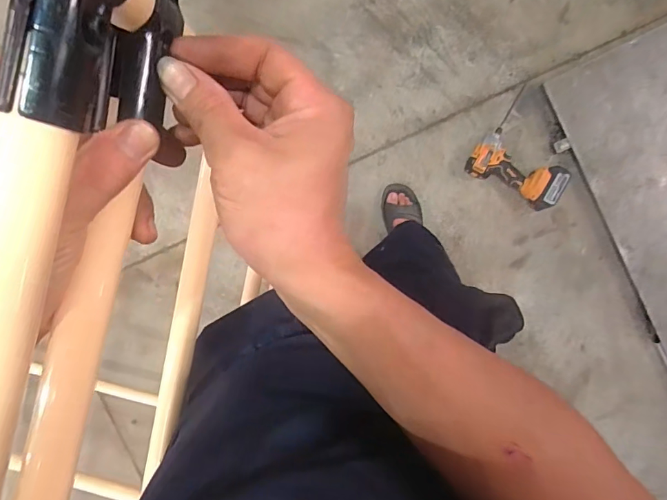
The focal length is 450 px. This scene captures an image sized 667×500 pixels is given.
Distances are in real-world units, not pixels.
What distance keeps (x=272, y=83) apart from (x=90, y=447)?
149.6cm

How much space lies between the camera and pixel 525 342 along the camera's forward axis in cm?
133.1

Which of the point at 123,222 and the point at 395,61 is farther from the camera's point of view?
the point at 395,61

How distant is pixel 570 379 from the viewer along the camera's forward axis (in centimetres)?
131.4

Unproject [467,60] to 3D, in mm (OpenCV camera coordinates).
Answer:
(407, -574, 1354)

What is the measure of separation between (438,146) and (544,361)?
705 mm

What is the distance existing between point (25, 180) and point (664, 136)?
1.68m

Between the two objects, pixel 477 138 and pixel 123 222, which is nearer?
pixel 123 222

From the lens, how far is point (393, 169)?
132.2cm

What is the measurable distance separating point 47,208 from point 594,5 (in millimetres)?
1736

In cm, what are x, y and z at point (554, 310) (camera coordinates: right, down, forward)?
(66.5, 18.4, 134.4)

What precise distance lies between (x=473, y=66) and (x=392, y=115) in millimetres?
291

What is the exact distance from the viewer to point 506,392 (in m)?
0.24

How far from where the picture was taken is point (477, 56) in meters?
1.36

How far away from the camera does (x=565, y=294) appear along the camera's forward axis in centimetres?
134.2

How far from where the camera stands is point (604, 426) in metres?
1.30

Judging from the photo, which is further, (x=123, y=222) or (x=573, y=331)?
(x=573, y=331)

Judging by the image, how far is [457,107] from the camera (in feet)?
4.40

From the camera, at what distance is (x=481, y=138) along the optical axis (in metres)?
1.31

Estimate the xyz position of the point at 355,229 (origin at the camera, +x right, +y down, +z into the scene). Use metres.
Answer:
(0.064, -0.059, 1.305)

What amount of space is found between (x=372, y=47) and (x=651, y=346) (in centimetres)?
122.8
